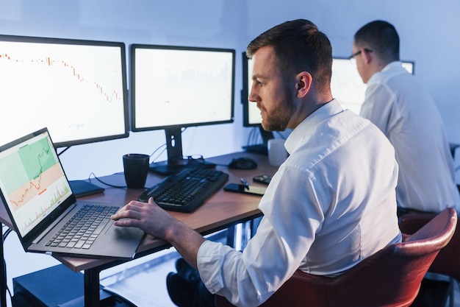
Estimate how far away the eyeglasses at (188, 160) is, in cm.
204.5
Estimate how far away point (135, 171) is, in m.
1.667
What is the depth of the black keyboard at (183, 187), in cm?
158.9
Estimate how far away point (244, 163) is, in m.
2.061
